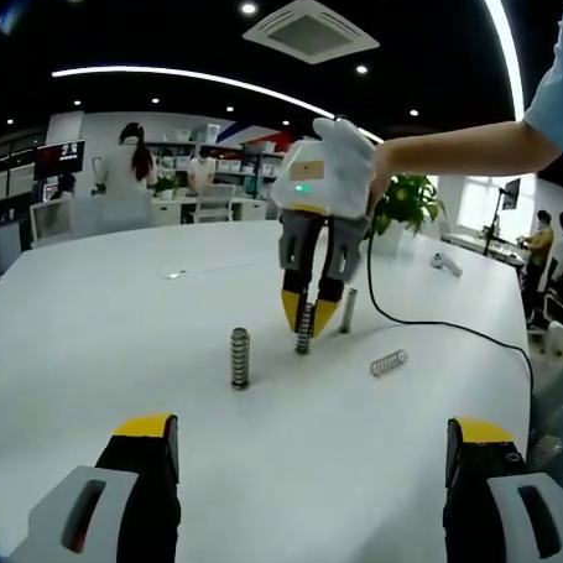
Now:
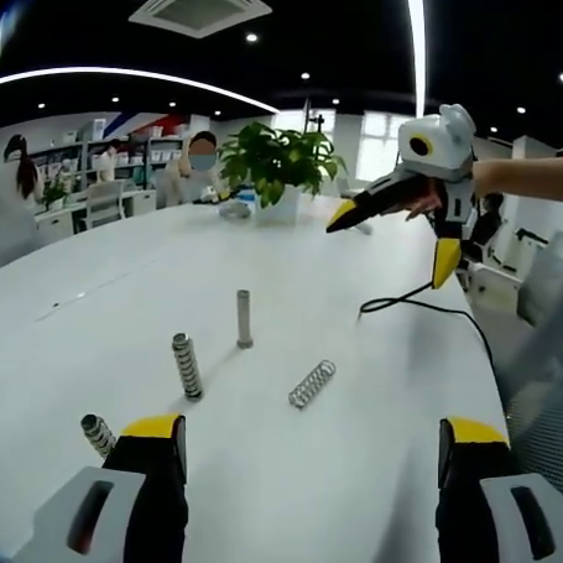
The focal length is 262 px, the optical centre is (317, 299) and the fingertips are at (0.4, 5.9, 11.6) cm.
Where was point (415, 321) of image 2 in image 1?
[478, 350]
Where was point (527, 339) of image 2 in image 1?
out of view
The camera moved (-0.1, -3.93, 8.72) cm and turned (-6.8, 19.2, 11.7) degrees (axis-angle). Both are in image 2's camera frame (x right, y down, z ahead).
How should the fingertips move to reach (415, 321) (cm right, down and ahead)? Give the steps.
In image 1: (478, 350)
Lens distortion: too large to triangulate
Depth ≈ 33.0 cm
Right of the camera ≈ 13.0 cm
Down from the camera ≈ 2.8 cm
Offset = (right, down, depth) − fingertips = (13.0, 2.8, 33.0) − (0.4, 5.9, 11.6) = (12.6, -3.1, 21.4) cm
Is that point where the fingertips would close? no
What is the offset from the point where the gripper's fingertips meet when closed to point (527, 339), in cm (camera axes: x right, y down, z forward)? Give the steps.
In image 1: out of view, so can't triangulate
Depth ≈ 22.0 cm
Right of the camera ≈ 23.6 cm
Down from the camera ≈ 4.4 cm
Offset = (right, down, depth) − fingertips = (23.6, 4.4, 22.0) − (0.4, 5.9, 11.6) = (23.2, -1.5, 10.4) cm
Is that point where the fingertips would close? no
